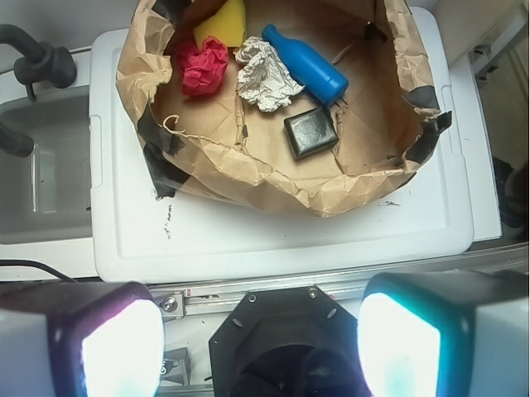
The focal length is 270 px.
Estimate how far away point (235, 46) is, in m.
0.28
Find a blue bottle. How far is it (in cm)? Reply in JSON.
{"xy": [304, 64], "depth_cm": 27.8}
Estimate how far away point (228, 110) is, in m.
0.30
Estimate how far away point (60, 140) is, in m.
0.32
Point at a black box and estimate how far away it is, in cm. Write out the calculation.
Position in the image: (310, 131)
Endpoints: (288, 140), (332, 124)
Apparent size = sqrt((332 - 288)^2 + (140 - 124)^2) = 47 px
Actual size: about 4.9 cm
Depth = focal length * actual size / apparent size = 270 * 4.9 / 47 = 28.1 cm
